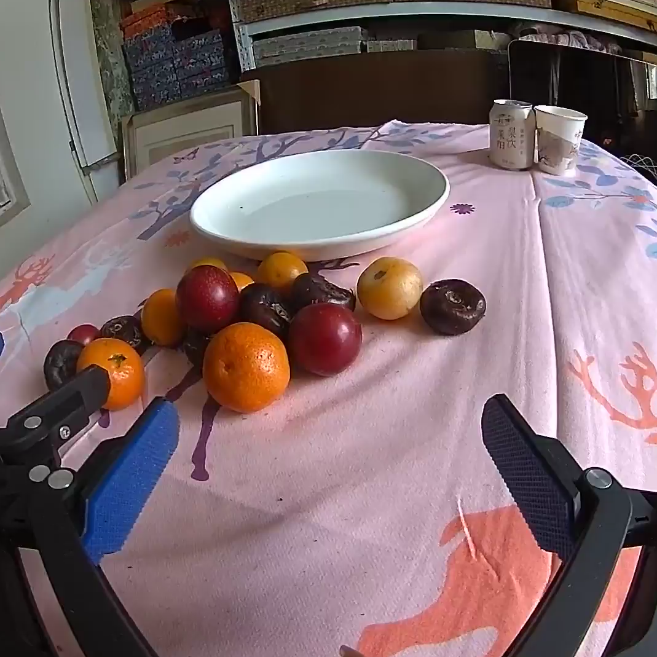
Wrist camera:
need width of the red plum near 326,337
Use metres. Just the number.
0.040
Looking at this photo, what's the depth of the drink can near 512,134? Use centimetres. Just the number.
41.6
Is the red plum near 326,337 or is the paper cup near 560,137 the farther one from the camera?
paper cup
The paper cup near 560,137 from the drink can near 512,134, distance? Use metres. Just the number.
0.065
